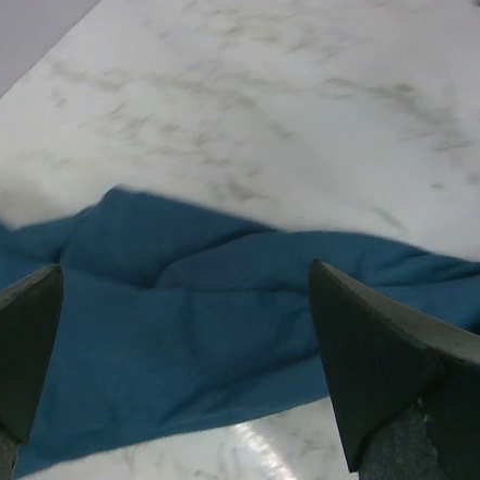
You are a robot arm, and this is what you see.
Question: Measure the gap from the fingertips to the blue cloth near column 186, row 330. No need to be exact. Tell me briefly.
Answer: Approximately 217 mm.

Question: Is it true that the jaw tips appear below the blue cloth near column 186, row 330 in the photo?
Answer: No.

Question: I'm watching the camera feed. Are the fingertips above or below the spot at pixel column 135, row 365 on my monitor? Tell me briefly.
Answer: In the photo, the fingertips are above the spot at pixel column 135, row 365.

